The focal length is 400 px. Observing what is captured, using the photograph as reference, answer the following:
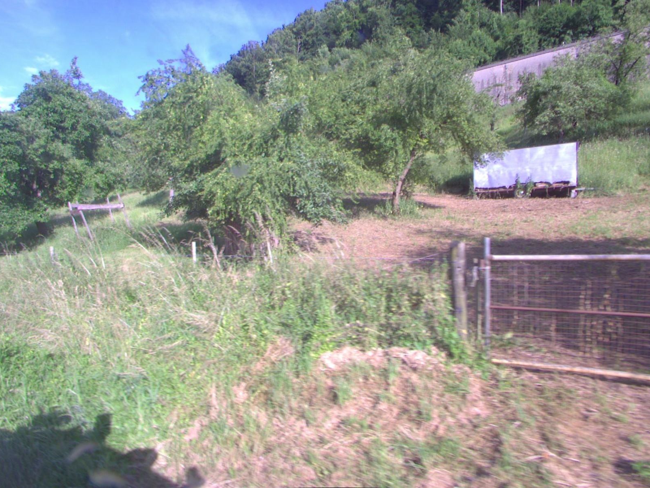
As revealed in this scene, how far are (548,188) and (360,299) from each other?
60.1 ft

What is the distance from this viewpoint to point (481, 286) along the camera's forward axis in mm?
7752

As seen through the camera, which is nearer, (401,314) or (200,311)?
(401,314)

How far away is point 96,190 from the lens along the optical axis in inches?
823

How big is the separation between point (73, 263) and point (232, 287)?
4.56 meters

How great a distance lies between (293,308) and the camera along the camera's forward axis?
5.01 m

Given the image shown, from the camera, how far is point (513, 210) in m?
17.2

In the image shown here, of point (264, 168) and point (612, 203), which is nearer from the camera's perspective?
point (264, 168)

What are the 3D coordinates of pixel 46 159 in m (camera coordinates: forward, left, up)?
(18.91, 12.86, 3.77)

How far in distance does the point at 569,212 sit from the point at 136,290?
52.5ft

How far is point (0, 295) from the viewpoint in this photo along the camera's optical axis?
29.2ft

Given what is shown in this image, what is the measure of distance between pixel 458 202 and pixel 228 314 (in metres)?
17.9

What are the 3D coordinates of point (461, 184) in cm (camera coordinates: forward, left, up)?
(2339, -808, 336)

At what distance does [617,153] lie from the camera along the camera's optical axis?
23.3 metres

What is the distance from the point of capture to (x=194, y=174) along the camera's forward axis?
10.8 meters

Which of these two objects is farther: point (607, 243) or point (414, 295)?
point (607, 243)

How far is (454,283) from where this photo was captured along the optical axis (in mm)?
8174

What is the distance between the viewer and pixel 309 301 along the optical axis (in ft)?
17.7

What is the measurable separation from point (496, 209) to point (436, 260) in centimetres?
912

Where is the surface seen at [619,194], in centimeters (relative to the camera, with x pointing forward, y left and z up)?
(1834, -1382, 223)

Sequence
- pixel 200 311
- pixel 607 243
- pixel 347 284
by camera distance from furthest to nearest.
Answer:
pixel 607 243, pixel 200 311, pixel 347 284

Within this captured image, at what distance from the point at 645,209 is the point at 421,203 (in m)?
9.33

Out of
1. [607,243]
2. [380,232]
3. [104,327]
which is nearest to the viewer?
[104,327]
